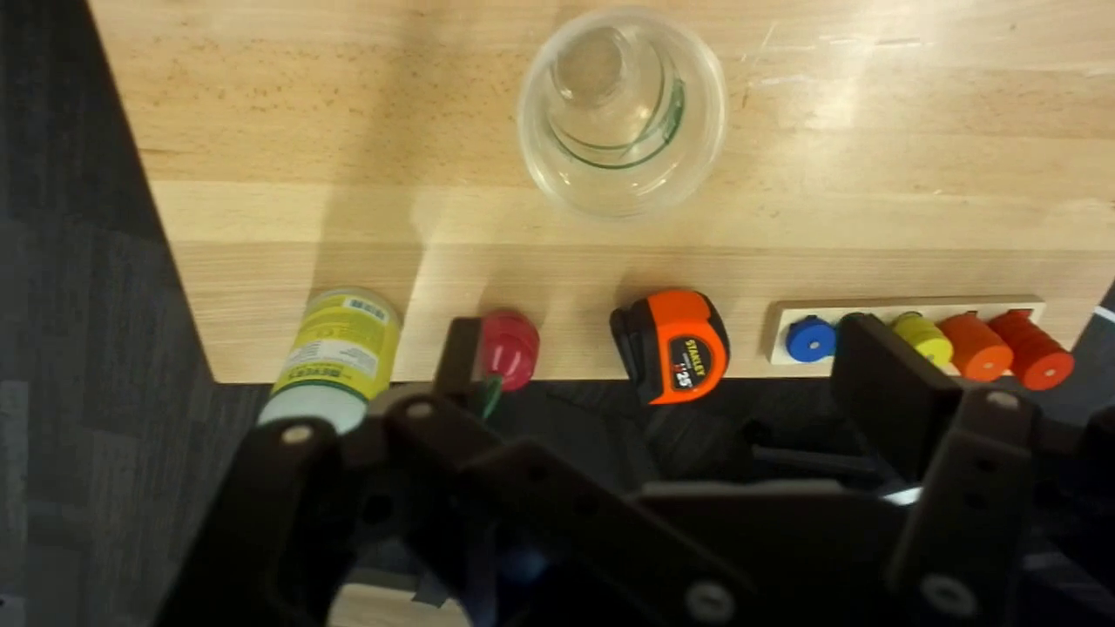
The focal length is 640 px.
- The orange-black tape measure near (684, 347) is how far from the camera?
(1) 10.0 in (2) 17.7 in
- 2
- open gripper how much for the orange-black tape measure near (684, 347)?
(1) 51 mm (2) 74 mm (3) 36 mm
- 2
